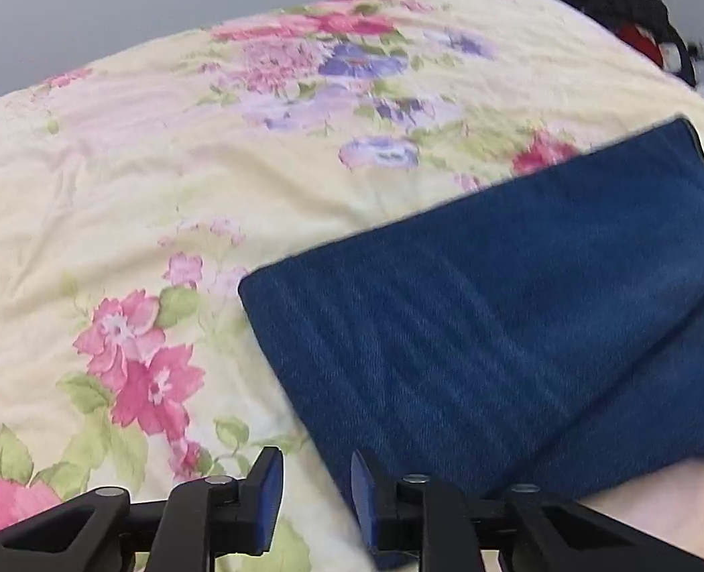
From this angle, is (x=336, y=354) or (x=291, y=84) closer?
(x=336, y=354)

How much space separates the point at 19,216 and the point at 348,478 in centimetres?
40.1

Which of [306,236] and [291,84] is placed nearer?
[306,236]

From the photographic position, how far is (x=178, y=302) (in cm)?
34.6

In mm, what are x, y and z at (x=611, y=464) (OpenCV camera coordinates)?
(148, 95, 241)

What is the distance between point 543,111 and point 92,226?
48.3 centimetres

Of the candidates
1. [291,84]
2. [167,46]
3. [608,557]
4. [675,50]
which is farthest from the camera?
[675,50]

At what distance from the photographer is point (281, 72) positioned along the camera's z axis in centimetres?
58.5

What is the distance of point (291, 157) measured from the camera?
45.2cm

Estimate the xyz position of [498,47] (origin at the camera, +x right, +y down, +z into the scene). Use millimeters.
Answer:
(220, -357, 663)

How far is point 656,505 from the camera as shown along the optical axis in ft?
0.80

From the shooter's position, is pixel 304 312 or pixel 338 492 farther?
pixel 304 312

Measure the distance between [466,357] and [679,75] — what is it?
7.945 feet

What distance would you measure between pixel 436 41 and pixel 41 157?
54.7 cm

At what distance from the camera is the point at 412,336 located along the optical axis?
1.039ft

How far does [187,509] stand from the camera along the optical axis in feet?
0.27

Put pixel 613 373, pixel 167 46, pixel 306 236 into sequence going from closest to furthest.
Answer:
pixel 613 373, pixel 306 236, pixel 167 46

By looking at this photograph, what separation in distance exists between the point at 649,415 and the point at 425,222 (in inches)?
8.29

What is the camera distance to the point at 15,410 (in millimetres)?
280

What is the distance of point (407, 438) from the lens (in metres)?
0.27

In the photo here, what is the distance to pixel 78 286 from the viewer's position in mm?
350

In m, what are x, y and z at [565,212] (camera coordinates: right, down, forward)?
(0.183, -0.065, 0.399)

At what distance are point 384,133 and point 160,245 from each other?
0.792 feet
